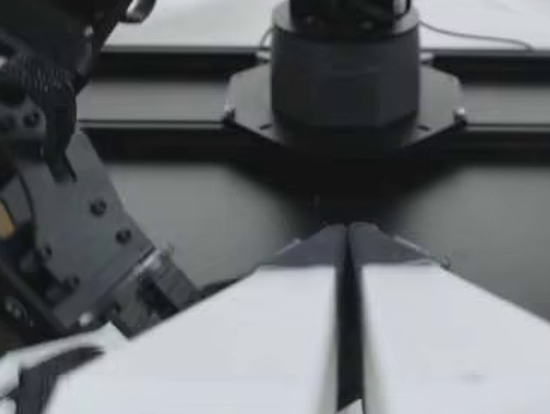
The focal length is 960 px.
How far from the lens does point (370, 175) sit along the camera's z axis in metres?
0.73

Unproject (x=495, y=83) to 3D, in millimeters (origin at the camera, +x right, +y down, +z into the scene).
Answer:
(201, -113, 866)

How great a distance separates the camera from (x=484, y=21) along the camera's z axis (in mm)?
989

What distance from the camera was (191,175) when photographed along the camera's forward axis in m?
0.74

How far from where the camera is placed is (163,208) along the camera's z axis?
0.70m

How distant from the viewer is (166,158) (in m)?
0.77

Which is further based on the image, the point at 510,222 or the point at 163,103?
the point at 163,103

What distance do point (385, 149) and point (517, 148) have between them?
0.385 ft

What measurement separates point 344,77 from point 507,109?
0.18 metres

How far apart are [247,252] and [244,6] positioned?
0.48 metres

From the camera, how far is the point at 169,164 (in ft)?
2.49

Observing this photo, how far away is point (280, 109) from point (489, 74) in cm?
23.0

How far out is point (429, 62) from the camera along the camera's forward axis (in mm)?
890

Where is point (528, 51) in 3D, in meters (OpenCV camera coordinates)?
(0.238, -0.146, 0.887)

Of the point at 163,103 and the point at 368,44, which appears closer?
the point at 368,44

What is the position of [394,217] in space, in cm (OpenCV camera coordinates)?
(8.5, 0.8, 67.8)

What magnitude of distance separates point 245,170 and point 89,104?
0.19 metres

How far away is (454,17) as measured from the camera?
1.00 m

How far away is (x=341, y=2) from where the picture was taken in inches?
27.52

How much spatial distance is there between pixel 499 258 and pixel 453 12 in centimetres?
45.6
